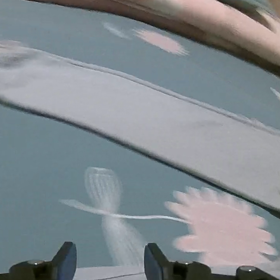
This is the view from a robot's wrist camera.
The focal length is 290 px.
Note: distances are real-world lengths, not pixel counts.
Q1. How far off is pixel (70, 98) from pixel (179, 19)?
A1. 62.3 cm

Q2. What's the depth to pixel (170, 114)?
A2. 46.8 cm

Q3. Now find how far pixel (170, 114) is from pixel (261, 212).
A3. 21.0 cm

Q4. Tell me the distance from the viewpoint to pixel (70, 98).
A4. 40.6 cm

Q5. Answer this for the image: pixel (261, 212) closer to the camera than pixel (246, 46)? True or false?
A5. True

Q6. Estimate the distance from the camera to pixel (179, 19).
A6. 87.9 cm

